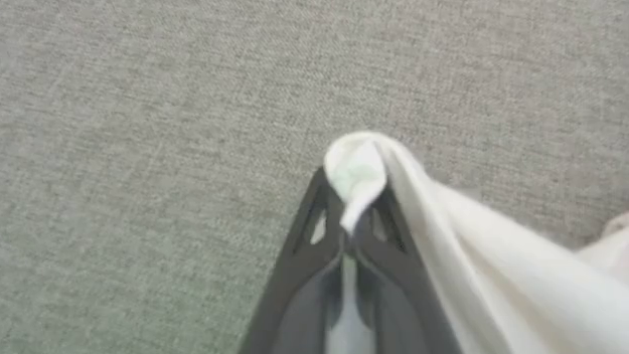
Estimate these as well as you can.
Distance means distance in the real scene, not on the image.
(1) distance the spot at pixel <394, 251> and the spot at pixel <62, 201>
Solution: 0.087 metres
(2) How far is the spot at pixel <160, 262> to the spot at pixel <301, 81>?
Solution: 0.059 metres
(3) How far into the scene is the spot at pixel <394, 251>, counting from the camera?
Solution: 0.082 metres
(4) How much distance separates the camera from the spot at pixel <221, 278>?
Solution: 0.113 metres
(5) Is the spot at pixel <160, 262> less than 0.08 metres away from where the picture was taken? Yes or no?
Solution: no
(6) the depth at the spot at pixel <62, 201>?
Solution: 0.123 metres
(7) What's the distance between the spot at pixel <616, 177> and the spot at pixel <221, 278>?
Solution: 0.097 metres
